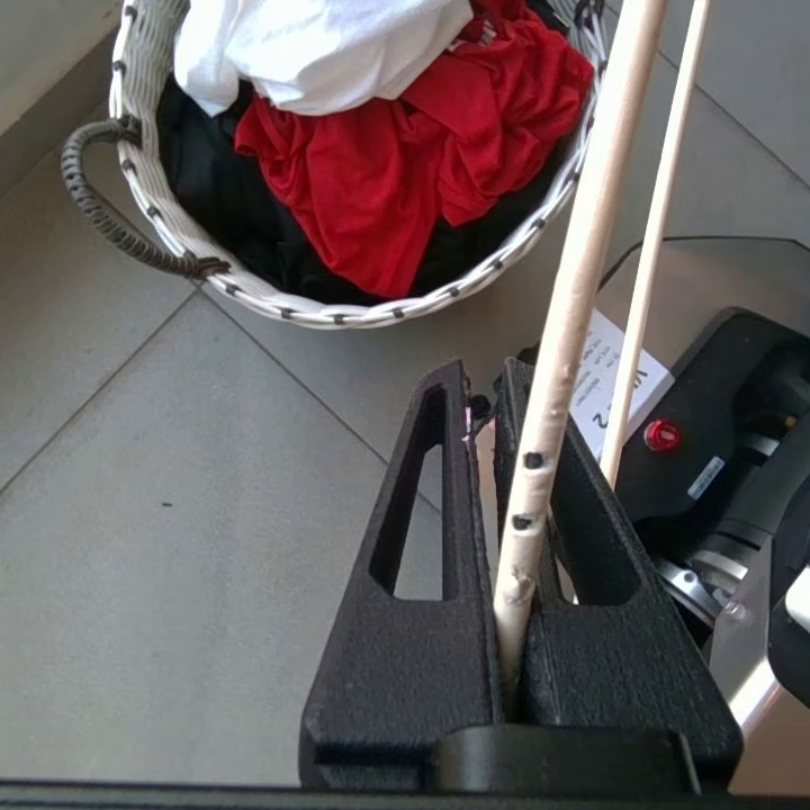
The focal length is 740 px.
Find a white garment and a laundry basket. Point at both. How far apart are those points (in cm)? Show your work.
White garment: pixel (329, 54), depth: about 46.4 cm
Laundry basket: pixel (194, 257), depth: about 52.1 cm
Gap in the image plane: about 15.4 cm
Depth gap = 52.1 - 46.4 = 5.7 cm
Straight-line distance = sqrt(gap in the image plane^2 + depth gap^2) = sqrt(15.4^2 + 5.7^2) = 16.4 cm
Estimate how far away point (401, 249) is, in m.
0.560
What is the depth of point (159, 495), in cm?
82.8
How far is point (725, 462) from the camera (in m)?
0.615
